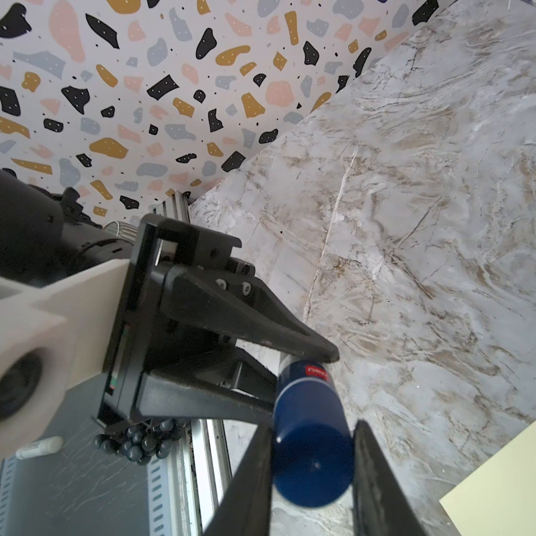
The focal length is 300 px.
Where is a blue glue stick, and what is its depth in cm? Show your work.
Location: (312, 445)
Edges: (274, 431), (349, 433)
Size in the image = sqrt((349 - 274)^2 + (433 - 431)^2) = 75 px
True size: about 2.1 cm
Distance = focal length * true size / size in the image = 300 * 2.1 / 75 = 8.4 cm
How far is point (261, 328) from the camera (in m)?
0.13
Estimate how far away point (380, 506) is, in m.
0.06
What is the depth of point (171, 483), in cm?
42.3
